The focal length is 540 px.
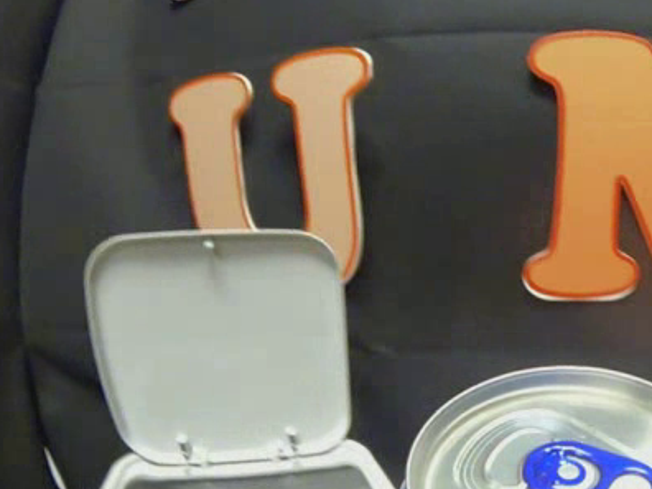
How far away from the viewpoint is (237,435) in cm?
44.1

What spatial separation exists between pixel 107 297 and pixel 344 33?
1.503 feet

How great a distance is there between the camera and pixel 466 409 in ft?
0.300

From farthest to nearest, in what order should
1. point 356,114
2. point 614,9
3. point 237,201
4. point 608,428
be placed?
point 237,201, point 356,114, point 614,9, point 608,428

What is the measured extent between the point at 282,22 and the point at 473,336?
1.772 ft

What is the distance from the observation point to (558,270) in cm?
53.0

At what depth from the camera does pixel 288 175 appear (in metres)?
0.678

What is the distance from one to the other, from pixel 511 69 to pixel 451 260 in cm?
25.7

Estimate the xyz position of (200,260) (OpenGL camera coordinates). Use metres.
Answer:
(-0.103, -0.013, -0.418)

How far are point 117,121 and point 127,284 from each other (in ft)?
1.704

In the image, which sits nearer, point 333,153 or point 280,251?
point 280,251

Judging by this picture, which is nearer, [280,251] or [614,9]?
[280,251]

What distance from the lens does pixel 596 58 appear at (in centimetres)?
48.1

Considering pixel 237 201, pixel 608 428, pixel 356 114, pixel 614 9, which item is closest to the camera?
pixel 608 428

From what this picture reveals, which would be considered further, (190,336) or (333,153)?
(333,153)

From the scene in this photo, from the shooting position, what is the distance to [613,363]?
520 mm

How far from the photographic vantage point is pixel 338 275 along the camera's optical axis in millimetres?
438

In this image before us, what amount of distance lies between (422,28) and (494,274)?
349 millimetres

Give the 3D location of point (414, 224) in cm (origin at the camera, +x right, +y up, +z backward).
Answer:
(10.1, 2.6, -60.4)

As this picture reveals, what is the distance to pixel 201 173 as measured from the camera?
74.5 cm

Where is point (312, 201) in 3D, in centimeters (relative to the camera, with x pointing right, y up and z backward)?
(-1.9, 5.8, -64.3)

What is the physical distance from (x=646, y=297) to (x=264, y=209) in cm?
49.1

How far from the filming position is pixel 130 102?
80.9 cm
